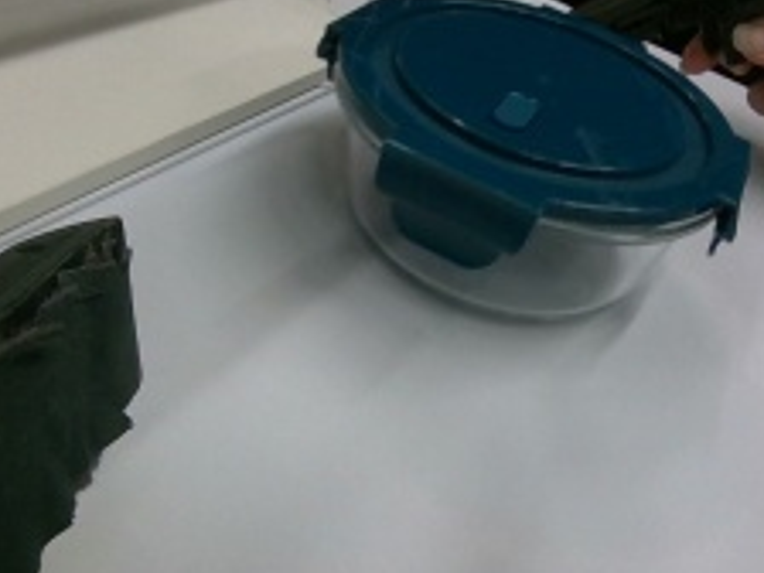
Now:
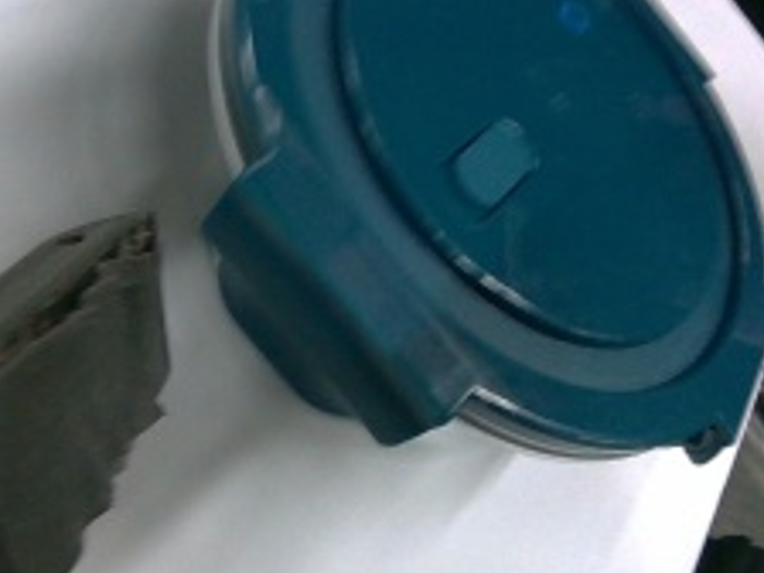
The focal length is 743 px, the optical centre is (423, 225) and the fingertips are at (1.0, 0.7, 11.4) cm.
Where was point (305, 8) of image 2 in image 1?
[384, 77]
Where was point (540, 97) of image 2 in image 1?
[530, 77]
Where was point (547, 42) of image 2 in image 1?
[523, 53]
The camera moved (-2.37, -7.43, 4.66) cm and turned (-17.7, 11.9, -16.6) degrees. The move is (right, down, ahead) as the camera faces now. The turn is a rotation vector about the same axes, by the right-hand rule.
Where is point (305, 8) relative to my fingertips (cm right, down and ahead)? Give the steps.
Match in image 1: (384, 77)
Lens distortion: small
Without the rotation = (384, 77) rotated by (17.7, -11.9, 16.6) degrees = (300, -223)
Shift in y = -223 − 8 = -231 px
Pixels from centre = -223 − 225 = -448 px
Depth = (focal length × move down − pixels from centre × move ahead) / shift = (743 × (-7.43) − (-448) × 4.66) / (-231) = (-5520.49 − (-2087.68)) / (-231) = -3432.81 / (-231) = 14.9 cm
Right of the camera = (x − centre x) × depth / focal length = (305 − 423) × 14.9 / 743 = -2.4 cm
Down from the camera = (y − centre y) × depth / focal length = (8 − 225) × 14.9 / 743 = -4.4 cm
Offset = (right, down, depth) − fingertips = (-2.4, -4.4, 14.9) − (1.0, 0.7, 11.4) = (-3.4, -5.1, 3.5) cm
Between the fingers? no
